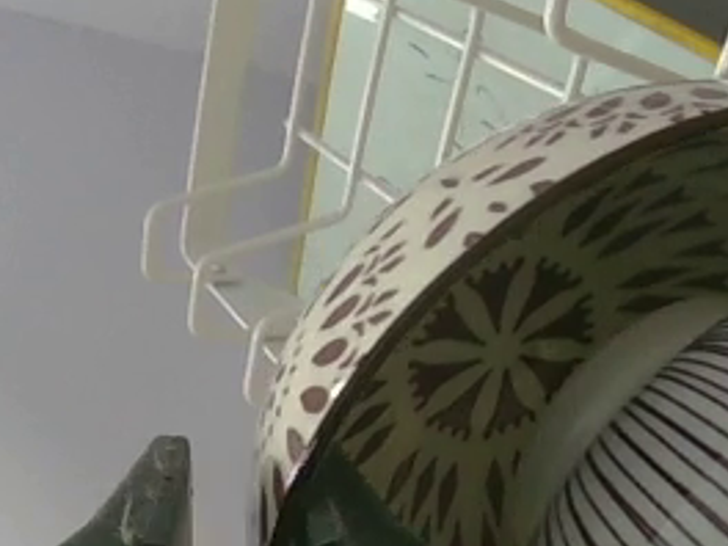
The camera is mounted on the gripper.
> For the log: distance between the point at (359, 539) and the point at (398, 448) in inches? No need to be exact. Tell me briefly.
It comes to 2 inches.
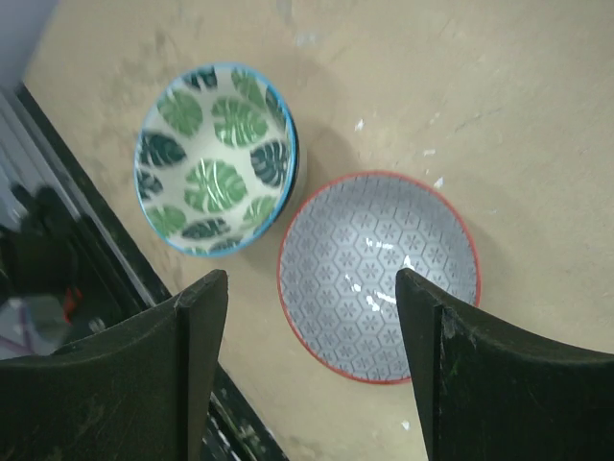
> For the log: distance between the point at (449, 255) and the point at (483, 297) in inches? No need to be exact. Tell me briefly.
It comes to 2 inches.
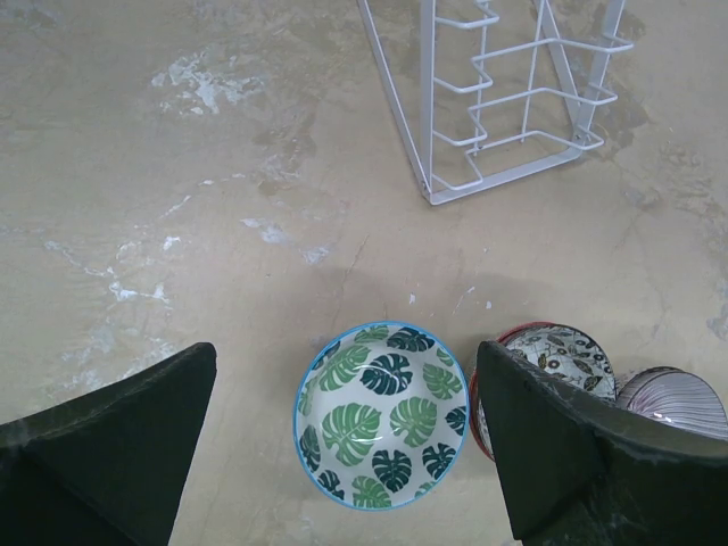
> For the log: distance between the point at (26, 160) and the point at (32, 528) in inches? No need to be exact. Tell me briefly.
It comes to 12 inches.
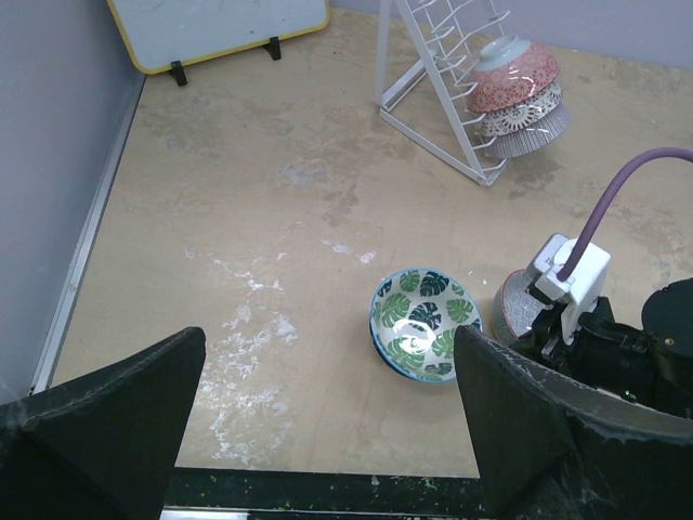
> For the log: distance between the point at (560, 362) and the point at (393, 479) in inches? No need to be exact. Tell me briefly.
It comes to 9 inches.
